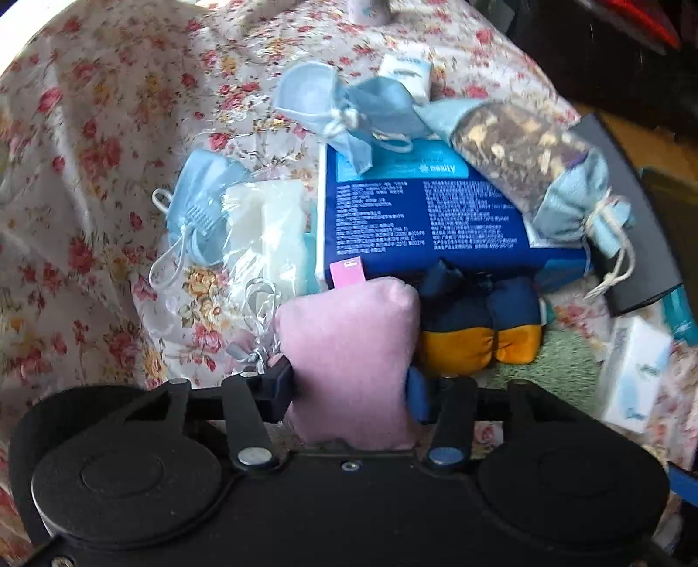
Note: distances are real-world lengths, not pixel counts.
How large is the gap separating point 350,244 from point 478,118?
9.4cm

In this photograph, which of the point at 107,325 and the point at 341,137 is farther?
the point at 107,325

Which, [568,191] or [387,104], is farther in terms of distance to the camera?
[387,104]

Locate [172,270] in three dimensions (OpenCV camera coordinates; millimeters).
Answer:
(-138, -11, 222)

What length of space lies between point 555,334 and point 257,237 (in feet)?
0.569

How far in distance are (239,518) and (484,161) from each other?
0.544 feet

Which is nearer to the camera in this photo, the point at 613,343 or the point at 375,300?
the point at 375,300

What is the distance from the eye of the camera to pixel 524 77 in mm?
277

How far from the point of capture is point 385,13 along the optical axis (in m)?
0.331

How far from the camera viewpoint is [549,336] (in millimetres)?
146

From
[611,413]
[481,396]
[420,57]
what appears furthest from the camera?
[420,57]

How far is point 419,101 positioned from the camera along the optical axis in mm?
236

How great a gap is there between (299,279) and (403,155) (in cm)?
9.1

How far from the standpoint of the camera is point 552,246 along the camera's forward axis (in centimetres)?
14.7

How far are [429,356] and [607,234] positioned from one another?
0.341ft

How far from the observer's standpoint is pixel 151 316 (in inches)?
7.80

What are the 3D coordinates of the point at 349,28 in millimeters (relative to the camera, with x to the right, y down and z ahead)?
(-4, -347, 340)

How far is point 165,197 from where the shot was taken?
0.249 metres

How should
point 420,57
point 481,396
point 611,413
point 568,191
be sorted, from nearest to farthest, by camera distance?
point 481,396 → point 568,191 → point 611,413 → point 420,57

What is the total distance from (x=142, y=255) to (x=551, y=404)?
0.911 feet

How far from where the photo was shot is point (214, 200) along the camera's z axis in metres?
0.192

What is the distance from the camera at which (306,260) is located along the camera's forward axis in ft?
0.583

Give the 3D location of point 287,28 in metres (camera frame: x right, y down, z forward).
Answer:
(-0.094, -0.368, 0.353)
